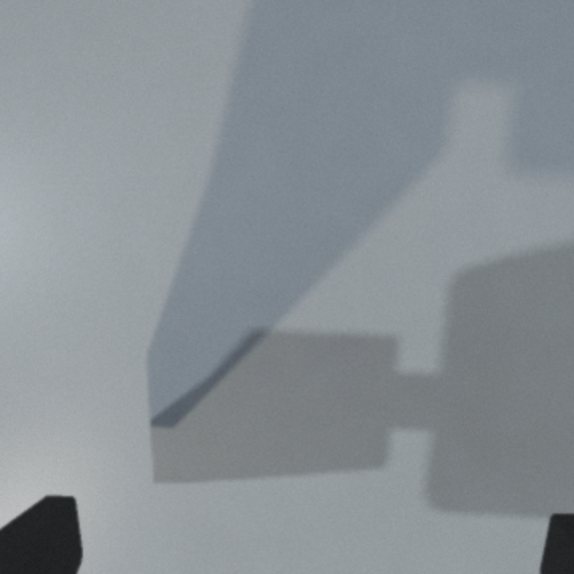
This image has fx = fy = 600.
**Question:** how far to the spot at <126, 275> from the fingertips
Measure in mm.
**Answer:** 54 mm.

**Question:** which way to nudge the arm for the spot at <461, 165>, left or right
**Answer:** Right.

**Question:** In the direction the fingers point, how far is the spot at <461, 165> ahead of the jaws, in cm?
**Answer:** 1.6 cm.

